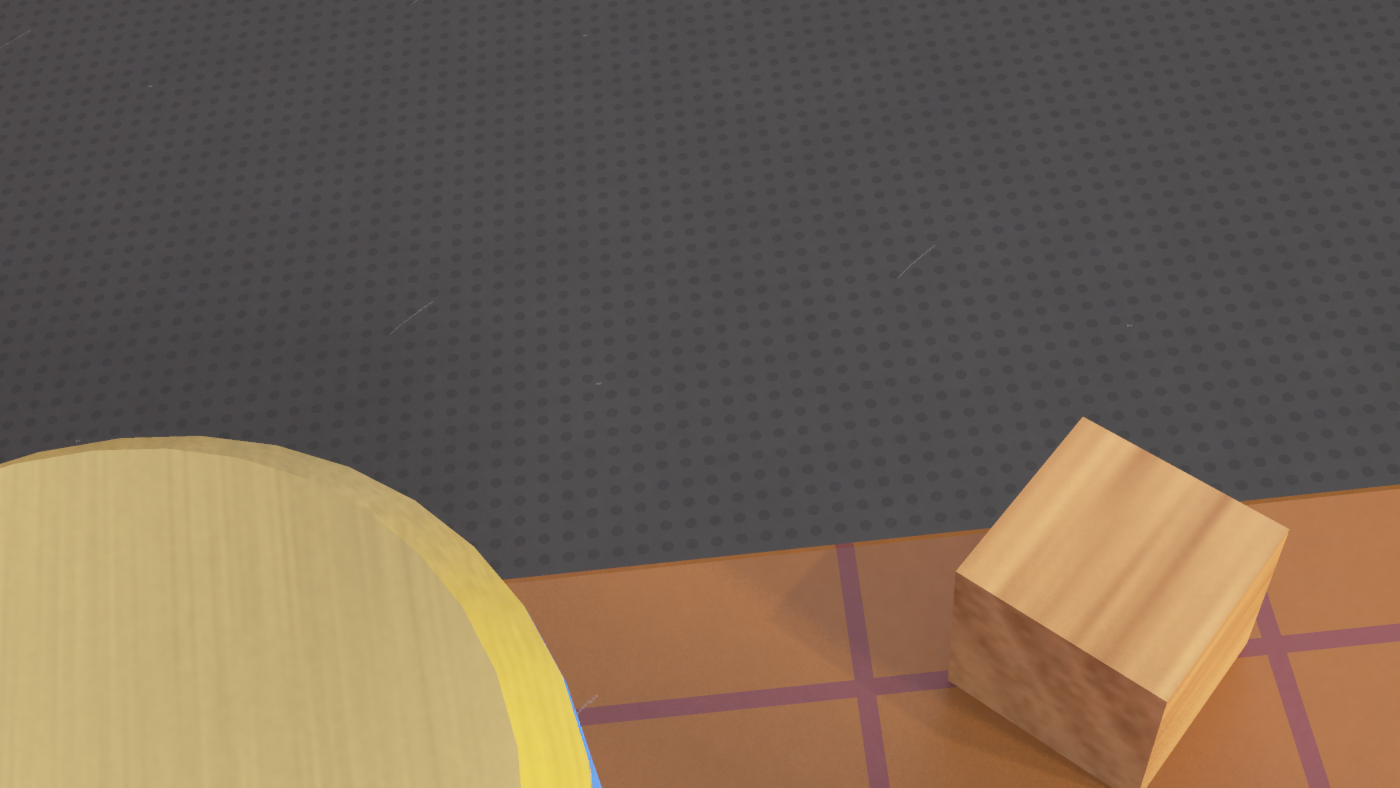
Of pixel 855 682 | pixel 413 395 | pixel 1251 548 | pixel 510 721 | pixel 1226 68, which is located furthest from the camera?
pixel 1226 68

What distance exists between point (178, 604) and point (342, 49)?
1257 mm

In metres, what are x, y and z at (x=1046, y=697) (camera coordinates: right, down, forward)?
(0.044, 0.039, 0.207)

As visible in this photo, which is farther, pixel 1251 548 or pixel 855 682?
pixel 855 682

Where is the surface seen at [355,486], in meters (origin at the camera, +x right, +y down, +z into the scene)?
(-0.025, 0.007, 0.119)

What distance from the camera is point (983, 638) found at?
208 millimetres

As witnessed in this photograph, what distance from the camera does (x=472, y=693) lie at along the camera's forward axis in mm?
106

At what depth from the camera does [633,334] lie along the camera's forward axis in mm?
1100

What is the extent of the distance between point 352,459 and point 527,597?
84.4 centimetres

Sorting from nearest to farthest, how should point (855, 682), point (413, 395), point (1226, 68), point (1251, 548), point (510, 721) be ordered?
point (510, 721) < point (1251, 548) < point (855, 682) < point (413, 395) < point (1226, 68)

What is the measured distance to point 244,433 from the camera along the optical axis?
1.078 meters

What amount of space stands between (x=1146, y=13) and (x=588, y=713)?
3.724 ft

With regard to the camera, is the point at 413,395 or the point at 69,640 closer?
the point at 69,640

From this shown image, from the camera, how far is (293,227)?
1.191 metres

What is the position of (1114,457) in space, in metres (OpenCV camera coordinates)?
(0.054, 0.008, 0.208)

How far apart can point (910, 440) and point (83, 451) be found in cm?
92.3

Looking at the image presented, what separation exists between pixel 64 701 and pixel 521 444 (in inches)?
37.29

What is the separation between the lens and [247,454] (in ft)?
0.395

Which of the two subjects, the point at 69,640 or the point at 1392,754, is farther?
the point at 1392,754

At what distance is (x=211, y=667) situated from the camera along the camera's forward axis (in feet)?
0.357

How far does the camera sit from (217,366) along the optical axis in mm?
1116

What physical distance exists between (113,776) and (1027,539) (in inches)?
4.96

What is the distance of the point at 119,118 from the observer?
128.2 centimetres
